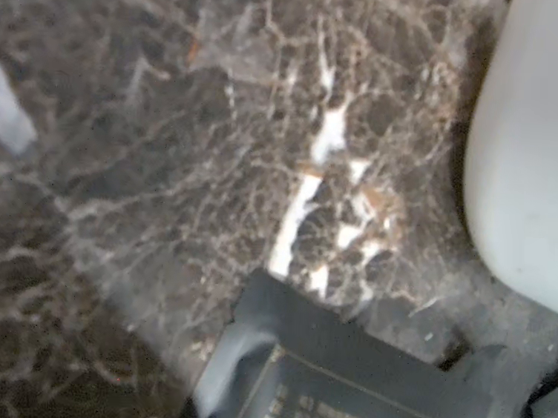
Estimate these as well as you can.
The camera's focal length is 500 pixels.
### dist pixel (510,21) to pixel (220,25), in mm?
Just about 73 mm.

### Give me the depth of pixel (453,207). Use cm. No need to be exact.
Close to 14 cm.

